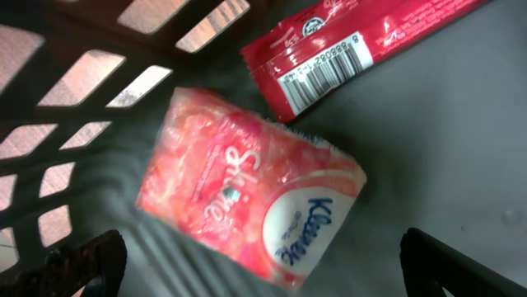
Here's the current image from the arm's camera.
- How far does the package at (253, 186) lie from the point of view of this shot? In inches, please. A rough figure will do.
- 4 in
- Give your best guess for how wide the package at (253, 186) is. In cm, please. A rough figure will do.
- 7 cm
